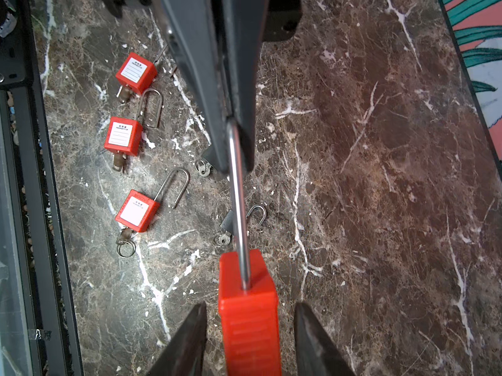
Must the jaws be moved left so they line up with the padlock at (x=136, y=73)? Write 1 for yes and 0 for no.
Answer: 1
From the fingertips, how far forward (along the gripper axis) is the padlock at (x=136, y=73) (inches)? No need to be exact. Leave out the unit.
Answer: 12
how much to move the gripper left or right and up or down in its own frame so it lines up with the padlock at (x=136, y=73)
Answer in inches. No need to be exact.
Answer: left: 6 and up: 4
